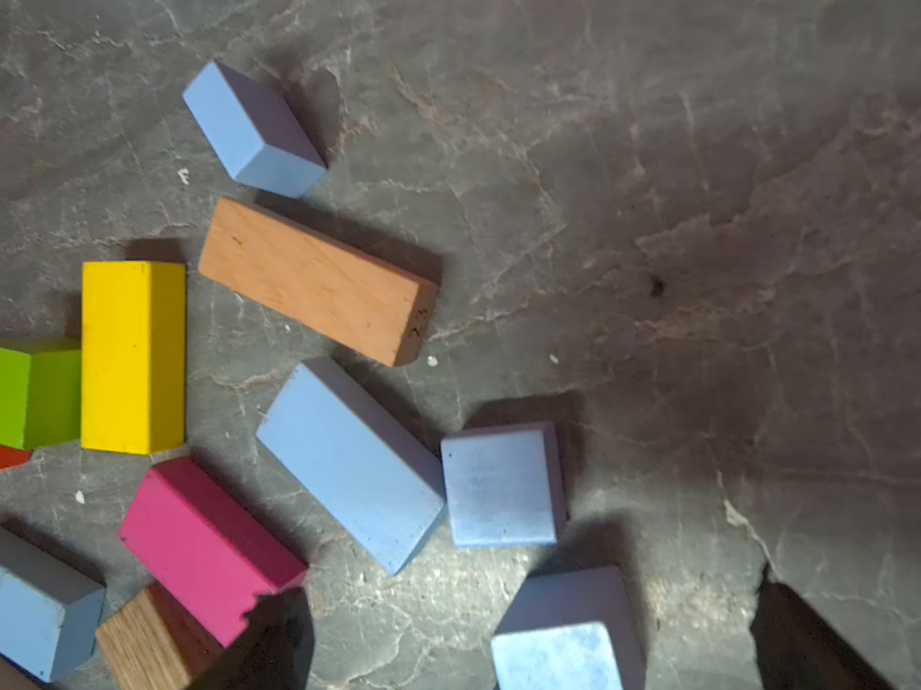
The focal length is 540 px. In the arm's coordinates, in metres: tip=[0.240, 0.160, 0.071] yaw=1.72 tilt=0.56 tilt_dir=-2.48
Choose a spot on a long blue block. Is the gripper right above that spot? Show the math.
Long blue block: pixel (352, 455)
Spot straight below the gripper: (593, 511)
Error right in the picture ~ -0.069 m
Error up in the picture ~ 0.014 m
Picture right, in the arm's axes = (cos(yaw), sin(yaw)) = (cos(1.72), sin(1.72)) = (-0.149, 0.989)
Picture up, in the arm's axes = (-sin(yaw), cos(yaw)) = (-0.989, -0.149)
Move = error right * picture right + error up * picture up = -0.069 * (-0.149, 0.989) + 0.014 * (-0.989, -0.149) = (-0.004, -0.070) m
New position = tip + move = (0.240, 0.160) + (-0.004, -0.070) = (0.236, 0.090) m
Distance to move = sqrt((-0.004)**2 + (-0.070)**2) = 0.070 m
Lined up (within 0.02 m)? 0.070 >= 0.02, so no
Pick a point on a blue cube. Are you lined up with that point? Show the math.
Blue cube: pixel (260, 143)
Spot straight below the gripper: (593, 511)
Error right in the picture ~ -0.088 m
Error up in the picture ~ 0.096 m
Picture right, in the arm's axes = (cos(yaw), sin(yaw)) = (cos(1.72), sin(1.72)) = (-0.149, 0.989)
Picture up, in the arm's axes = (-sin(yaw), cos(yaw)) = (-0.989, -0.149)
Move = error right * picture right + error up * picture up = -0.088 * (-0.149, 0.989) + 0.096 * (-0.989, -0.149) = (-0.082, -0.101) m
New position = tip + move = (0.240, 0.160) + (-0.082, -0.101) = (0.158, 0.059) m
Distance to move = sqrt((-0.082)**2 + (-0.101)**2) = 0.130 m
Lined up (within 0.02 m)? 0.130 >= 0.02, so no
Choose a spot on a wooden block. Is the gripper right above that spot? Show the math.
Wooden block: pixel (368, 304)
Spot straight below the gripper: (593, 511)
Error right in the picture ~ -0.064 m
Error up in the picture ~ 0.055 m
Picture right, in the arm's axes = (cos(yaw), sin(yaw)) = (cos(1.72), sin(1.72)) = (-0.149, 0.989)
Picture up, in the arm's axes = (-sin(yaw), cos(yaw)) = (-0.989, -0.149)
Move = error right * picture right + error up * picture up = -0.064 * (-0.149, 0.989) + 0.055 * (-0.989, -0.149) = (-0.045, -0.071) m
New position = tip + move = (0.240, 0.160) + (-0.045, -0.071) = (0.195, 0.089) m
Distance to move = sqrt((-0.045)**2 + (-0.071)**2) = 0.084 m
Lined up (within 0.02 m)? 0.084 >= 0.02, so no
